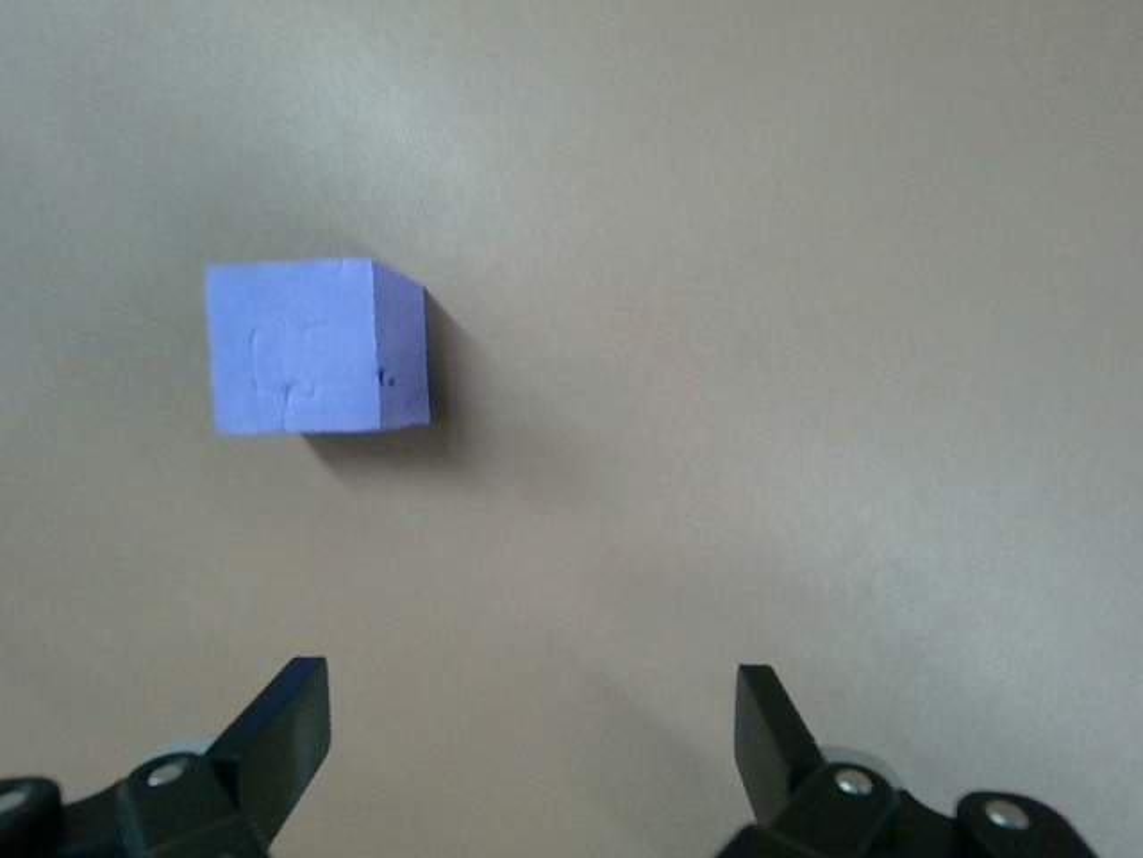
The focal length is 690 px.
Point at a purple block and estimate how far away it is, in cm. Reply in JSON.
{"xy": [315, 338], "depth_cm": 23.5}
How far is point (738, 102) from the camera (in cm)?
27.9
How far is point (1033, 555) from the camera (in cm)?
28.2
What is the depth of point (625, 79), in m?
0.281
